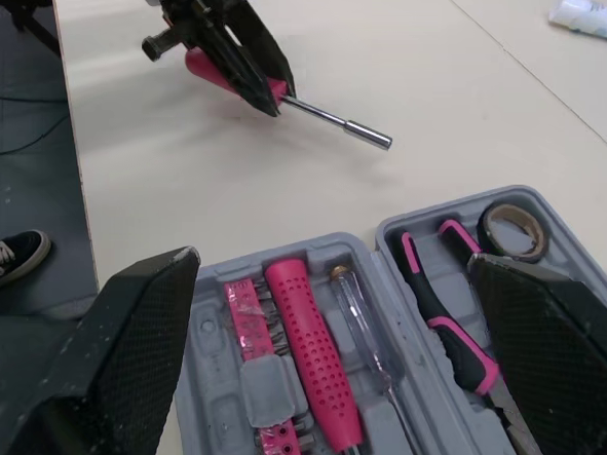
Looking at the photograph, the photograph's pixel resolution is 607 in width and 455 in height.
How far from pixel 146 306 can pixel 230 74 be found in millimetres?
240

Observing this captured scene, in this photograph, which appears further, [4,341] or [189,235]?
[4,341]

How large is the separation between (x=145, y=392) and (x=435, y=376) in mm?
168

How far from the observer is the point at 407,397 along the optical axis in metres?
0.196

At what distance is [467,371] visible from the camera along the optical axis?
0.204 meters

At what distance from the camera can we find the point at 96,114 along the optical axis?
0.325 metres

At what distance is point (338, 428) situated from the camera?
186 mm

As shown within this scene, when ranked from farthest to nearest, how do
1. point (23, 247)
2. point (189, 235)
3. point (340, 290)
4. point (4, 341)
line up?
point (23, 247) > point (4, 341) > point (189, 235) > point (340, 290)

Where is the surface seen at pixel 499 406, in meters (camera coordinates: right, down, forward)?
(0.097, 0.088, 0.196)

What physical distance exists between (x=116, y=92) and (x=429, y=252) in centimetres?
28.1

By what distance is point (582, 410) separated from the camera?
0.063 meters

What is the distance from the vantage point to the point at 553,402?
7.0 centimetres

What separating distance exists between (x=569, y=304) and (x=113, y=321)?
2.98 inches

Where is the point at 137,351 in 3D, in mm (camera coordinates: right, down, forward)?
(-27, 20, 66)

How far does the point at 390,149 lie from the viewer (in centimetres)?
30.4

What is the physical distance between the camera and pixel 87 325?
6.3 cm

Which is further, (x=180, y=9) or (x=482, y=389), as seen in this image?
(x=180, y=9)

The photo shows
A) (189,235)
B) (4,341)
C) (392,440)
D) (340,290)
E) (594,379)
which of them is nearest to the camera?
(594,379)

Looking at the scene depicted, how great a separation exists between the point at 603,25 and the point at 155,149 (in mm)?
436

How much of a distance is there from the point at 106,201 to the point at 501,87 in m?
0.339

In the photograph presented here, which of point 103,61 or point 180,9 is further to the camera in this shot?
point 103,61

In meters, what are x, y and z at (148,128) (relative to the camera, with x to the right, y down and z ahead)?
(-0.120, -0.076, 0.315)

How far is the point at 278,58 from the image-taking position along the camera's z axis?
295 millimetres
